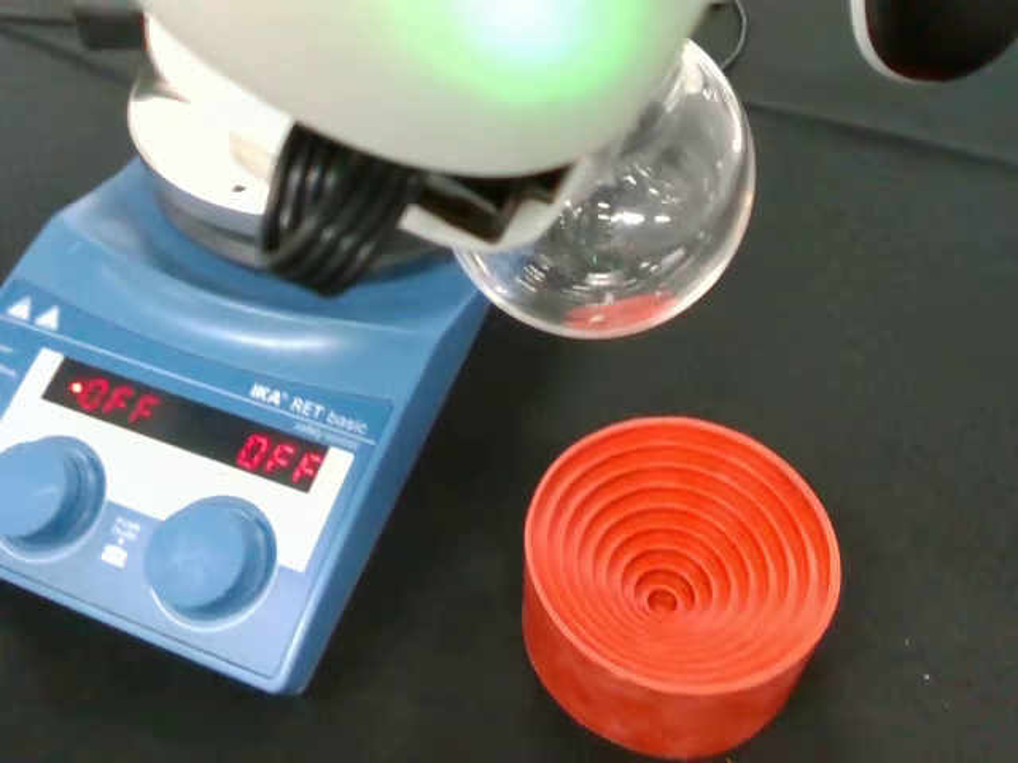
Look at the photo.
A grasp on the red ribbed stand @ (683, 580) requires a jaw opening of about 92 millimeters.
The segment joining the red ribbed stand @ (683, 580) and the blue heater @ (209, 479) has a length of 162 millimeters.
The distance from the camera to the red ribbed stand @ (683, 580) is 334 millimeters.
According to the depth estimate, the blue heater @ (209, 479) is 315 millimeters from the camera.
